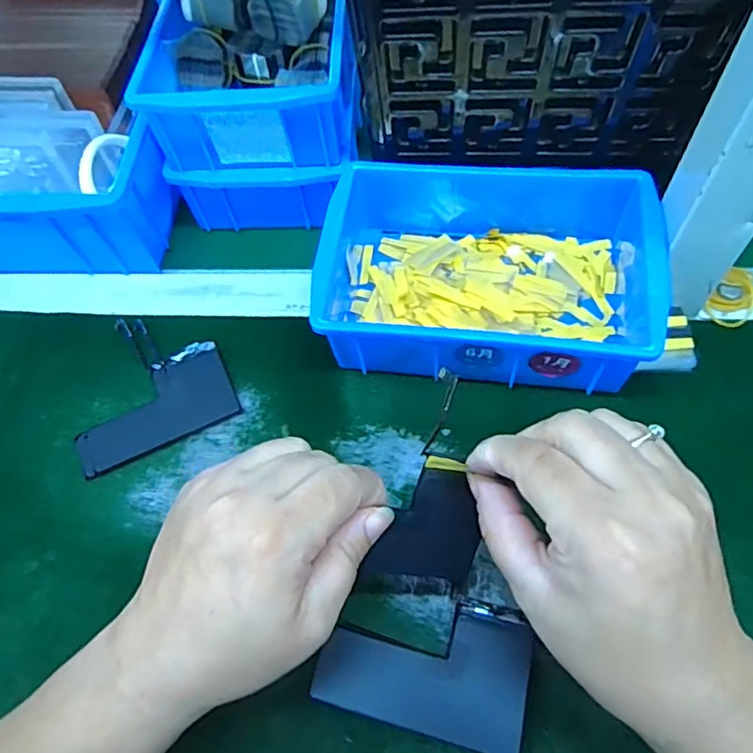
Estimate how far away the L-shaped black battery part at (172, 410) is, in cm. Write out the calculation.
Endpoints: (75, 445), (229, 376)
True size ≈ 11.4 cm
Size in the image = √((229 - 75)² + (445 - 376)²) = 169 px
Focal length ≈ 590 px
Distance from the camera = focal length · true size / size in the image = 590 · 11.4 / 169 = 39.8 cm
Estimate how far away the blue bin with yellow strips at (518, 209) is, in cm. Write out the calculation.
Endpoints: (312, 272), (671, 284)
True size ≈ 23.5 cm
Size in the image = √((671 - 312)² + (284 - 272)²) = 359 px
Distance from the camera = focal length · true size / size in the image = 590 · 23.5 / 359 = 38.6 cm
